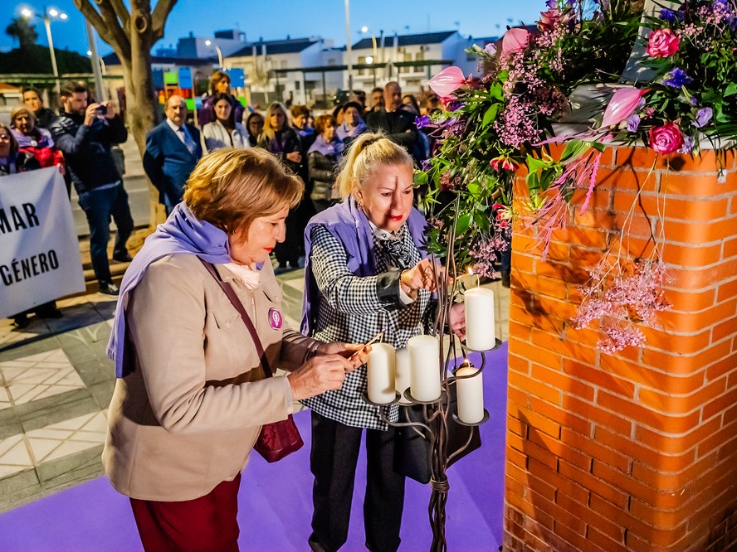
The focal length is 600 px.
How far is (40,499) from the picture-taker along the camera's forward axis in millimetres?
2916

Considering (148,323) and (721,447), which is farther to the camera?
(721,447)

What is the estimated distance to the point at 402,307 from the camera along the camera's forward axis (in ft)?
6.78

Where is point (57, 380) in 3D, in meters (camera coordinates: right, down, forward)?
(-2.23, 0.75, 4.28)

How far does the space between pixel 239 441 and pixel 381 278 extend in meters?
0.68

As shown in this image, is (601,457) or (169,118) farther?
(169,118)

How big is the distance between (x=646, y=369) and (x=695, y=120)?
736 millimetres

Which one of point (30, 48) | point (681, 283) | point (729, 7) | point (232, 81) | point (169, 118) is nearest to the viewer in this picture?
point (729, 7)

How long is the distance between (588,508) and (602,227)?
100 centimetres

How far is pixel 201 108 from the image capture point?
740 cm

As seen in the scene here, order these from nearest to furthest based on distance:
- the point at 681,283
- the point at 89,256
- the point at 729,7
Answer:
the point at 729,7, the point at 681,283, the point at 89,256

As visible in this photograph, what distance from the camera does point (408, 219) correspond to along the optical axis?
237cm

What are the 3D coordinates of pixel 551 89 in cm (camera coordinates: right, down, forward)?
(50, -51, 163)

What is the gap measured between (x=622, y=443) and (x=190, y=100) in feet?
49.5

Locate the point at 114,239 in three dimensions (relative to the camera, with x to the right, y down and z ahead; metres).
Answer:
(-3.84, -0.56, 9.03)

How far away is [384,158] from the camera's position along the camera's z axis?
7.11ft

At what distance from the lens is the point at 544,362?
6.77ft

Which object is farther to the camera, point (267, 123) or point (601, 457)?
point (267, 123)

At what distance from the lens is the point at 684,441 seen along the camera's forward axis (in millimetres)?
1784

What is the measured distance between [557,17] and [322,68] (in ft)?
110

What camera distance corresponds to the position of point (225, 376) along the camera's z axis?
170 centimetres

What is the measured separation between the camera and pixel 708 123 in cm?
140

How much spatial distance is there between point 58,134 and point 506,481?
18.5ft
